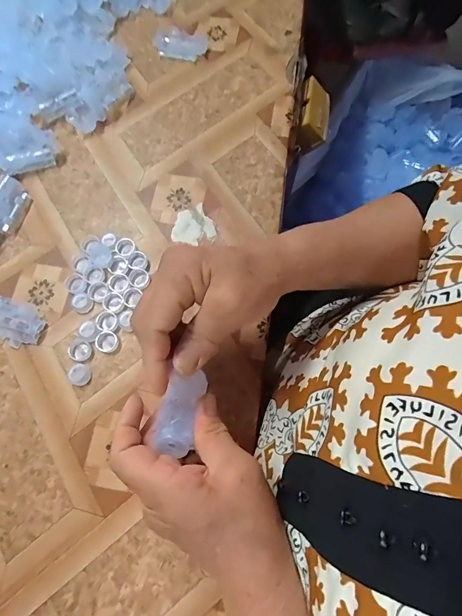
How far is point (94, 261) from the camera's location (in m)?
0.369

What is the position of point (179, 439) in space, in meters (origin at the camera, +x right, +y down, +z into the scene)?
(-0.035, 0.090, 0.241)

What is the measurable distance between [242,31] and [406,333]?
488mm

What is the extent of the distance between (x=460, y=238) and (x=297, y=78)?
0.357m

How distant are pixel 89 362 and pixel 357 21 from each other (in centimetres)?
90.2

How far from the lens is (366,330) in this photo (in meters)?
0.224

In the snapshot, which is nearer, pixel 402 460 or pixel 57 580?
pixel 402 460

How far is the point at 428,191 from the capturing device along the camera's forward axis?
0.319 meters

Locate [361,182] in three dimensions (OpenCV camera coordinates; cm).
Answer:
(30.8, -29.5, 83.2)

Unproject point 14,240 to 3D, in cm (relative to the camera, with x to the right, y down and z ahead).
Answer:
(-23.6, -7.3, 38.5)

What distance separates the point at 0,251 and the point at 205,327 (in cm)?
28.5

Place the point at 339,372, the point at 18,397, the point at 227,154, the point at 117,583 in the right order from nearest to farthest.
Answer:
the point at 339,372, the point at 117,583, the point at 18,397, the point at 227,154

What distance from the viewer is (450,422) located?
159 millimetres

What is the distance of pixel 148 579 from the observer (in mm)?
286

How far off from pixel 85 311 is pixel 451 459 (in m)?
0.322

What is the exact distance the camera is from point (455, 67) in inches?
32.87

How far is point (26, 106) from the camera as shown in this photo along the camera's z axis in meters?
0.426

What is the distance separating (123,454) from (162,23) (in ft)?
1.818

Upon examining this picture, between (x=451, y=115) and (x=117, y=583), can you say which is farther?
(x=451, y=115)

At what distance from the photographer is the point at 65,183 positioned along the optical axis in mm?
410

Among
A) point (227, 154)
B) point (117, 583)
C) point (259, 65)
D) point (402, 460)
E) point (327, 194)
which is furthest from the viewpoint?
point (327, 194)

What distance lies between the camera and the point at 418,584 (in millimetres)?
145
